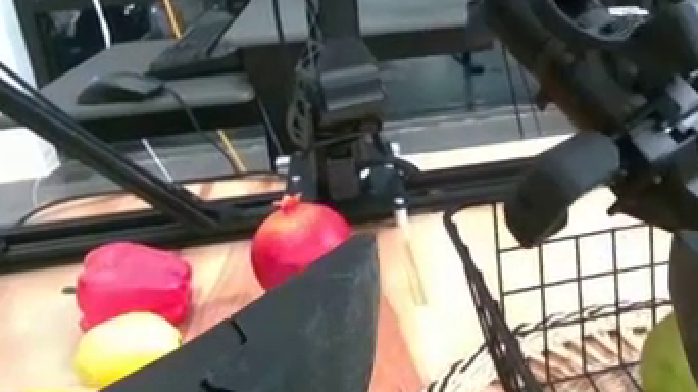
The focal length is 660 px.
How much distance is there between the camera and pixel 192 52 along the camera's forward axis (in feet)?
4.029

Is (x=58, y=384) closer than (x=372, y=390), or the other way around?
(x=372, y=390)

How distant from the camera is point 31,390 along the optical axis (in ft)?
1.700

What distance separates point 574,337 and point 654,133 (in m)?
0.202

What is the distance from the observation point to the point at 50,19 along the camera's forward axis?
375.2cm

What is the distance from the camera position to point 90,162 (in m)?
0.679

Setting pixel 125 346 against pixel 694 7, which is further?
pixel 125 346

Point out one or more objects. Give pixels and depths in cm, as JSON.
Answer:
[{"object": "yellow-green fruit", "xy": [670, 370], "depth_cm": 35.5}]

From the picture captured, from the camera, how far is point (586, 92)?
1.093 ft

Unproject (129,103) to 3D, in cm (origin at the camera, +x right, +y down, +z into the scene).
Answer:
(-31.5, -13.9, 103.4)

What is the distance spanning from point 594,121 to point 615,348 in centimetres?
18.3

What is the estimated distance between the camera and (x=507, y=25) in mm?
355

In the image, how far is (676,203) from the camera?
0.306m

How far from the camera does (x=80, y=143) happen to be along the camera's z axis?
0.672 meters

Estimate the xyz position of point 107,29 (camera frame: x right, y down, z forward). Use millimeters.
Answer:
(-1257, -891, 3717)

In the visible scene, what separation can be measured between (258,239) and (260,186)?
0.276 m

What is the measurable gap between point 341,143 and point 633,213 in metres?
0.385

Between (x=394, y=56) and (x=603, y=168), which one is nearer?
(x=603, y=168)
